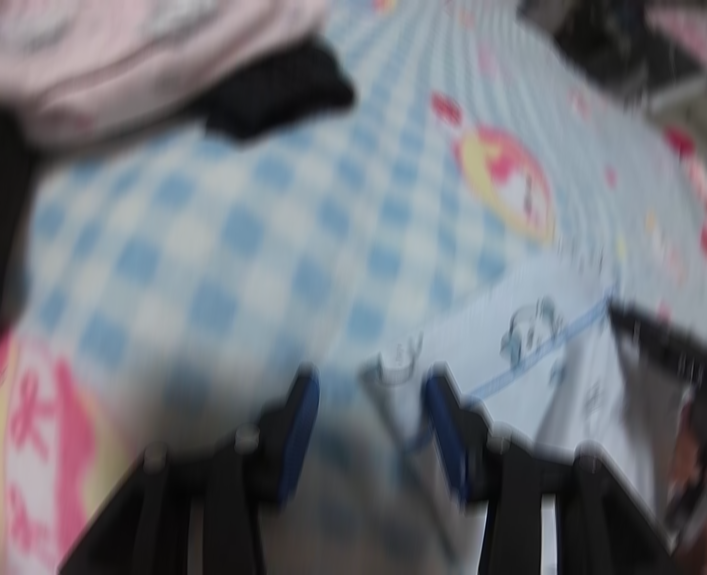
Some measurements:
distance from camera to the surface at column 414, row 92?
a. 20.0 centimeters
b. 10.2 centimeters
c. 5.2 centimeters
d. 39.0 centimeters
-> a
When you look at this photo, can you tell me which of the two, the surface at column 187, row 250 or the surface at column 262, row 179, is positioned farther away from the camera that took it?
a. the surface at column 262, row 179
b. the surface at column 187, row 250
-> a
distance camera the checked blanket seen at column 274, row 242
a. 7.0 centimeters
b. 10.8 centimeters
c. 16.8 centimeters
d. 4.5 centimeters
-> b
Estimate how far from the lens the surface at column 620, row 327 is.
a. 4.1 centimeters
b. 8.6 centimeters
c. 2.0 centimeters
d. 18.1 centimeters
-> d
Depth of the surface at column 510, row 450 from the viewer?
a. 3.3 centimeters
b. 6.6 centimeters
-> b
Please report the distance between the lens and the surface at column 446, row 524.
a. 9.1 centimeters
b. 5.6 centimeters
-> a
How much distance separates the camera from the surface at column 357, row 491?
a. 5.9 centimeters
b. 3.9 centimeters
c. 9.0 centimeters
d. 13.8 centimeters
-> c
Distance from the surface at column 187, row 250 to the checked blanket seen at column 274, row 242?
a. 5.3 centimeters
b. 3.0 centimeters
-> b
